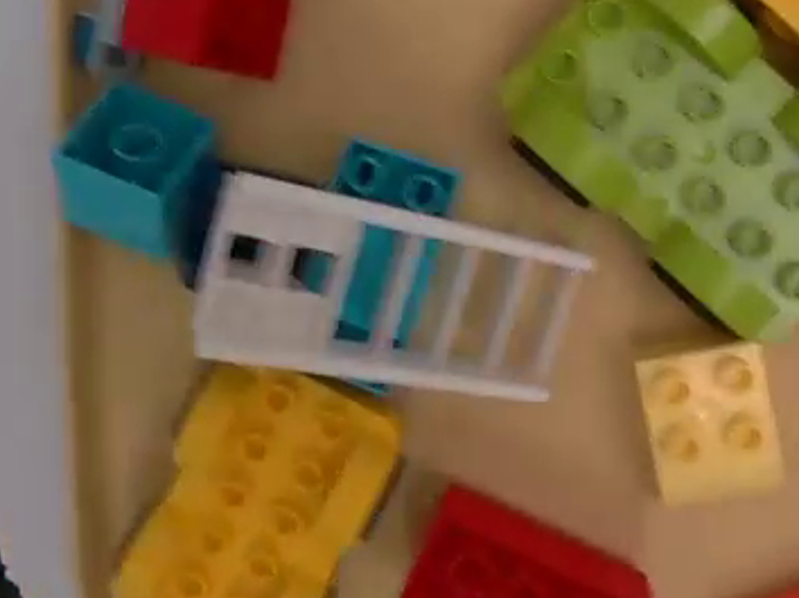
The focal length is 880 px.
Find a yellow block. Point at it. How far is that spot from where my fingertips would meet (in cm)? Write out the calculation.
Where the fingertips would meet: pixel (434, 585), depth ≈ 9.5 cm
Yellow block: pixel (705, 398), depth ≈ 23.5 cm
Ahead = object depth - fingertip depth = 23.5 - 9.5 = 14.0 cm
Right of the fingertips ≈ 7.3 cm
Down from the fingertips ≈ 0.1 cm
Straight-line distance = √(ahead² + right² + down²) = √(14.0² + 7.3² + 0.1²) = 15.8 cm
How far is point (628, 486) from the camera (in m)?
0.261
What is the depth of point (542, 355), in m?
0.251
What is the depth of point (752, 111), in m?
0.220
